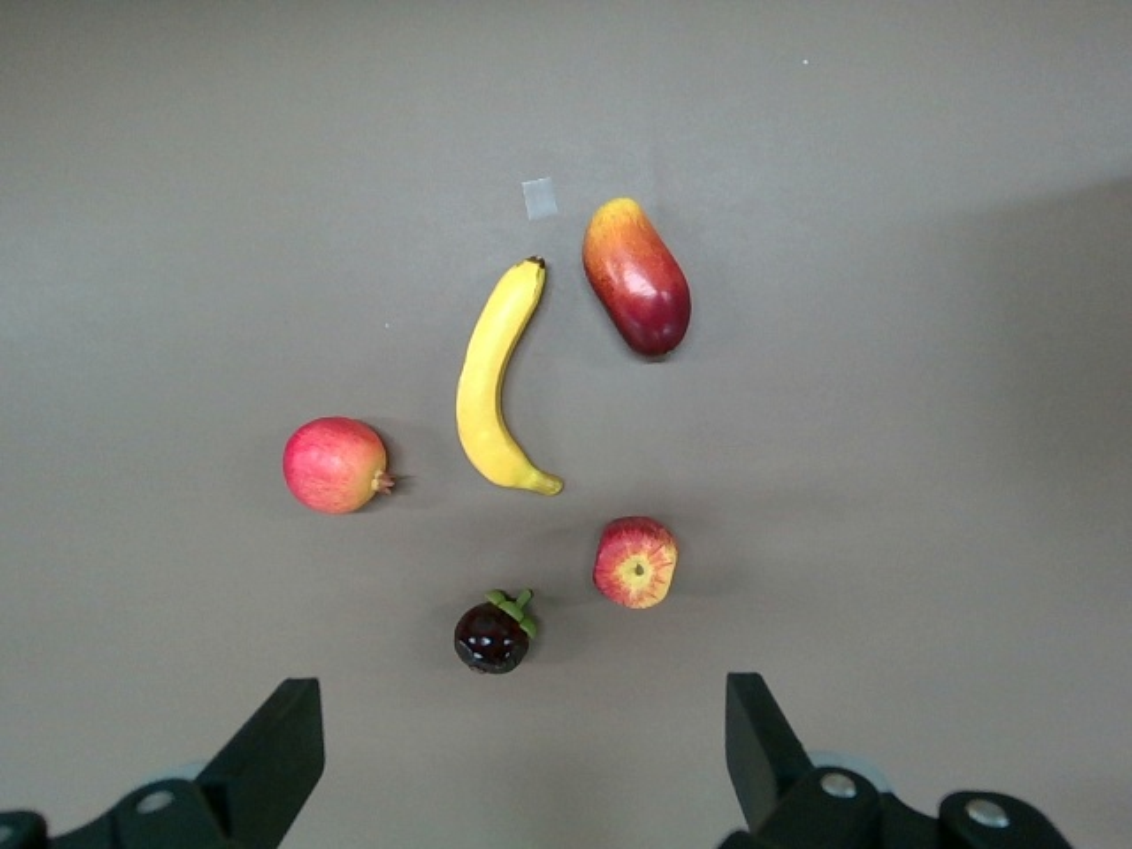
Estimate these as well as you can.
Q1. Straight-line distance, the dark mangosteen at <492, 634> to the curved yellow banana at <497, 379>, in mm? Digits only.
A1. 204

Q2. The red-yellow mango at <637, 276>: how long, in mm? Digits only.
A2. 116

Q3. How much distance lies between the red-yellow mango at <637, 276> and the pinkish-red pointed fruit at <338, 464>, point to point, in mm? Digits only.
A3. 264

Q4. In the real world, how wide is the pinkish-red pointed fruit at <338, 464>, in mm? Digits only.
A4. 78

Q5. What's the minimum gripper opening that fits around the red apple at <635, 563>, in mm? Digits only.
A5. 62

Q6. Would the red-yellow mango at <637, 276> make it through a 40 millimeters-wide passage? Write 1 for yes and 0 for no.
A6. 0

